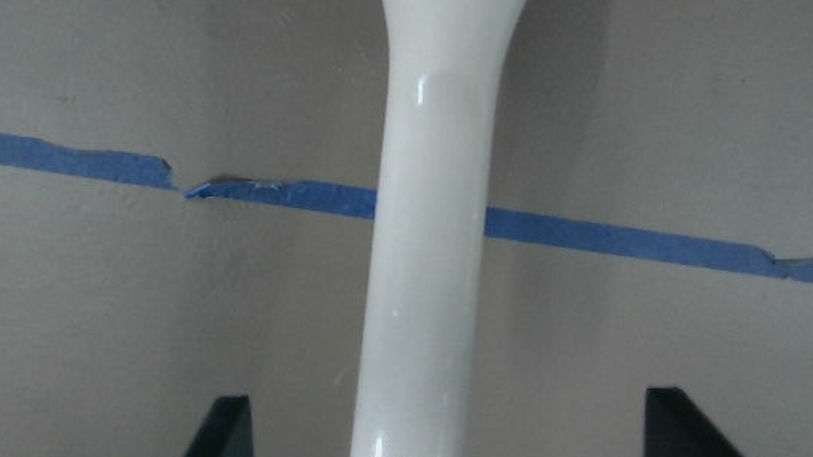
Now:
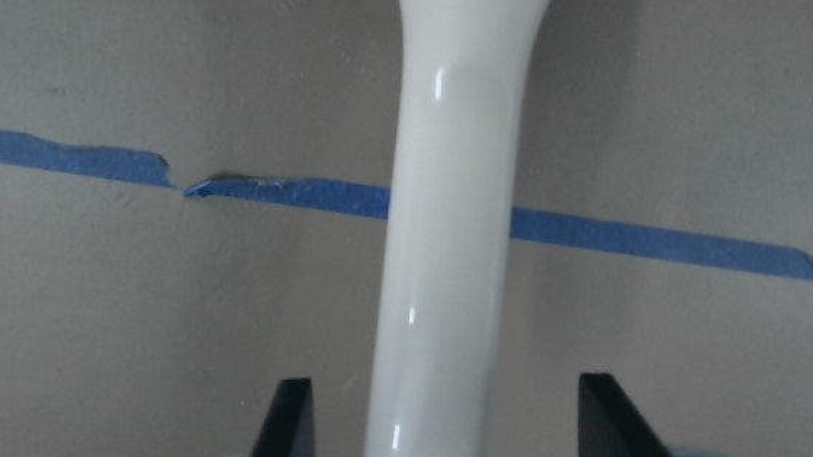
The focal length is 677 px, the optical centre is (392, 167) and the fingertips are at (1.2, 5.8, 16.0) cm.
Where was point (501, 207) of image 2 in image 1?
[477, 208]
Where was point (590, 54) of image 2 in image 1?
[562, 65]
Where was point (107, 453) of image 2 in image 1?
[107, 444]
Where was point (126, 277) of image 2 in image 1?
[129, 274]
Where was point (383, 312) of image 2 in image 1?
[370, 309]
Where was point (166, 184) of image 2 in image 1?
[169, 186]
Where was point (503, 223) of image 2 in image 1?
[479, 224]
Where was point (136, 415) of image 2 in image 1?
[136, 407]
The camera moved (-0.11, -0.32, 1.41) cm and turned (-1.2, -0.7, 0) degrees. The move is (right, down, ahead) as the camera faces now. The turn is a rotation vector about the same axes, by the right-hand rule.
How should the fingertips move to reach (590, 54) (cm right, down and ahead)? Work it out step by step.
In image 1: (562, 65)
Lens distortion: small
With the camera's turn undone = (562, 65) rotated by (1.2, 0.7, 0) degrees = (571, 50)
Shift in x = 571 - 590 = -19 px
Pixels from centre = 571 - 392 = 179 px
Depth = (focal length · move right - pixels from centre · move ahead) / shift = (677 · (-0.11) - 179 · 1.41) / (-19) = (-74.47 - 252.39) / (-19) = -326.86 / (-19) = 17.2 cm
Right of the camera = (x - centre x) · depth / focal length = (590 - 392) · 17.2 / 677 = 5.0 cm
Down from the camera = (y - centre y) · depth / focal length = (54 - 167) · 17.2 / 677 = -2.9 cm
Offset = (right, down, depth) - fingertips = (5.0, -2.9, 17.2) - (1.2, 5.8, 16.0) = (3.8, -8.7, 1.2) cm
Would the fingertips close on that exact spot? no
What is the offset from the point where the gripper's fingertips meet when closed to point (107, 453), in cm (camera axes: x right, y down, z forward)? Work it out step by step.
In image 1: (107, 444)
Lens distortion: small
With the camera's turn undone = (107, 444) rotated by (1.2, 0.7, 0) degrees = (119, 426)
Shift in y = 426 - 453 = -27 px
Pixels from centre = 426 - 167 = 259 px
Depth = (focal length · move down - pixels from centre · move ahead) / shift = (677 · (-0.32) - 259 · 1.41) / (-27) = (-216.64 - 365.19) / (-27) = -581.83 / (-27) = 21.5 cm
Right of the camera = (x - centre x) · depth / focal length = (107 - 392) · 21.5 / 677 = -9.1 cm
Down from the camera = (y - centre y) · depth / focal length = (453 - 167) · 21.5 / 677 = 9.1 cm
Offset = (right, down, depth) - fingertips = (-9.1, 9.1, 21.5) - (1.2, 5.8, 16.0) = (-10.3, 3.3, 5.5) cm
Would the fingertips close on that exact spot? no
